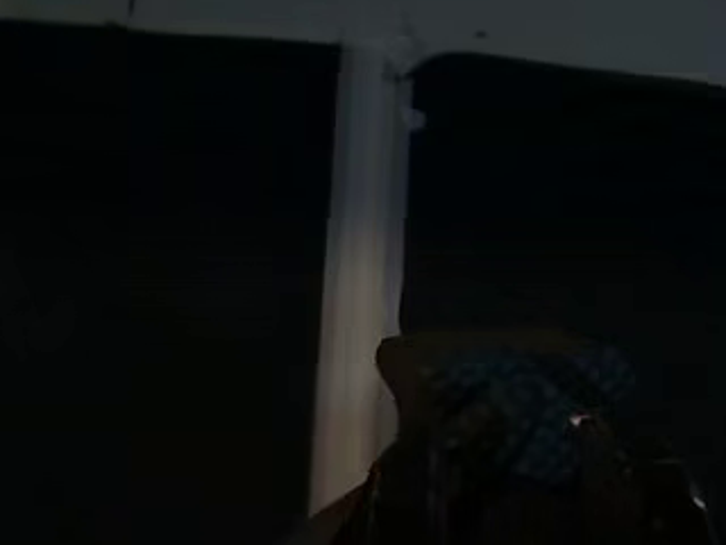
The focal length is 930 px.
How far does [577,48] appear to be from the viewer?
76.1 centimetres

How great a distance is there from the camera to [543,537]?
82mm

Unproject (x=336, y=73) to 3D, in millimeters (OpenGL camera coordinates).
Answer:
(-19, 159, -756)

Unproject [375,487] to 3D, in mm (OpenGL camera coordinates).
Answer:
(1, -21, -90)

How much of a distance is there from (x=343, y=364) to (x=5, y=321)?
0.26m

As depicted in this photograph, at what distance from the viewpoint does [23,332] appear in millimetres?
717

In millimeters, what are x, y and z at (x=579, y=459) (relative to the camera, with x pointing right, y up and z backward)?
(22, -19, -91)

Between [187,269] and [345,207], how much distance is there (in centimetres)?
13.2

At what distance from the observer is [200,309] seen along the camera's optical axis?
719 mm

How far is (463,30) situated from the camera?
0.76 m

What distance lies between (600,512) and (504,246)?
0.65m

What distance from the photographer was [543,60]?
2.486 ft

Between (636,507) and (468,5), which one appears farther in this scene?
(468,5)

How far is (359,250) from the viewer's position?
2.382 feet

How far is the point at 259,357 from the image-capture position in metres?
0.71

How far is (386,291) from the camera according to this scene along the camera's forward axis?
2.361ft

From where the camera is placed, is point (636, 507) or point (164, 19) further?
point (164, 19)

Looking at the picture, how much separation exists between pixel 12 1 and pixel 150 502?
16.45 inches

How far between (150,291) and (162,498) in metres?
0.16

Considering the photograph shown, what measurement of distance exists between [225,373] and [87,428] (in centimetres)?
11.1

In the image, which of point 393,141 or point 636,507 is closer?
point 636,507
